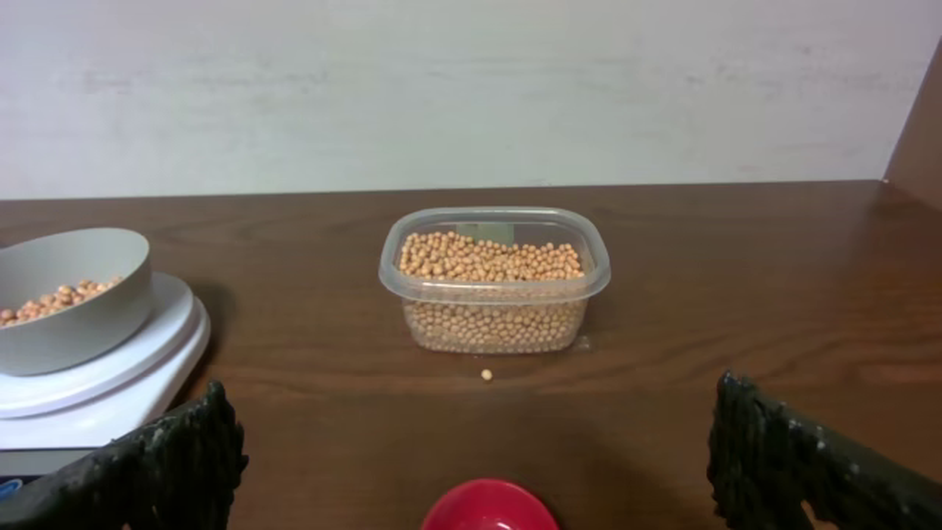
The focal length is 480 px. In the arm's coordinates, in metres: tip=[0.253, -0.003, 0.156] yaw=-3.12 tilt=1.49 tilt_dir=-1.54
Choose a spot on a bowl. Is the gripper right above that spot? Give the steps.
Bowl: pixel (50, 343)
Going straight down, the gripper lands: below the picture
Gap right in the picture ≈ -0.240 m
Gap up in the picture ≈ 0.144 m
Picture right, in the arm's axes = (cos(yaw), sin(yaw)) = (cos(-3.12), sin(-3.12)) = (-1.000, -0.022)
Picture up, in the arm's axes = (-sin(yaw), cos(yaw)) = (0.022, -1.000)
Move = gap right × picture right + gap up × picture up = -0.240 × (-1.000, -0.022) + 0.144 × (0.022, -1.000) = (0.243, -0.139) m
Target = tip + move = (0.253, -0.003) + (0.243, -0.139) = (0.496, -0.142) m
Length of the move = √(0.243² + (-0.139)²) = 0.280 m
Lined up (within 0.02 m)? 0.280 ≥ 0.02, so no
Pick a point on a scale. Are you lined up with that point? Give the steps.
Scale: pixel (74, 407)
Going straight down, the gripper lands: below the picture
Gap right in the picture ≈ -0.243 m
Gap up in the picture ≈ 0.139 m
Picture right, in the arm's axes = (cos(yaw), sin(yaw)) = (cos(-3.12), sin(-3.12)) = (-1.000, -0.022)
Picture up, in the arm's axes = (-sin(yaw), cos(yaw)) = (0.022, -1.000)
Move = gap right × picture right + gap up × picture up = -0.243 × (-1.000, -0.022) + 0.139 × (0.022, -1.000) = (0.246, -0.134) m
Target = tip + move = (0.253, -0.003) + (0.246, -0.134) = (0.499, -0.137) m
Length of the move = √(0.246² + (-0.134)²) = 0.280 m
Lined up (within 0.02 m)? 0.280 ≥ 0.02, so no
